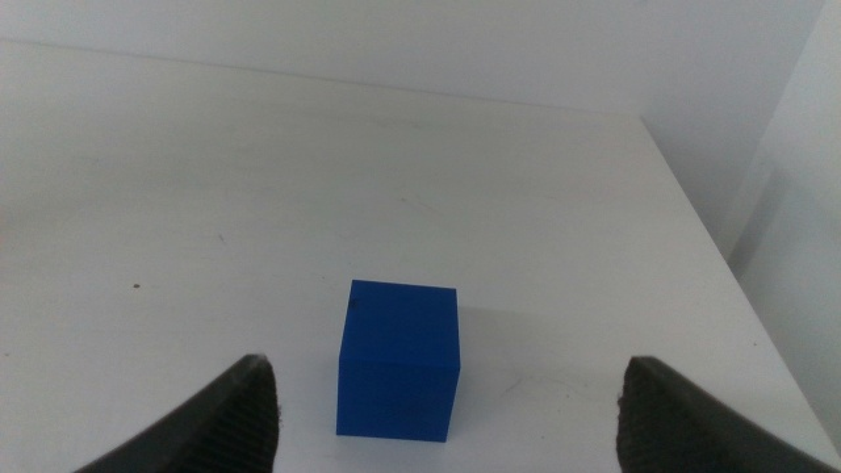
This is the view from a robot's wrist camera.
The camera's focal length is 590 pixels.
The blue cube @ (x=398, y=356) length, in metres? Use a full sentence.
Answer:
Based on the photo, the length of the blue cube @ (x=398, y=356) is estimated at 0.069 metres.
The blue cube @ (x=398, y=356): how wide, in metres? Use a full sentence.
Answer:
To fit around the blue cube @ (x=398, y=356), the fingers should spread 0.048 metres.
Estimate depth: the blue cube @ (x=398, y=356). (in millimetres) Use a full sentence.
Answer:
The distance between the lens and the blue cube @ (x=398, y=356) is 240 millimetres.
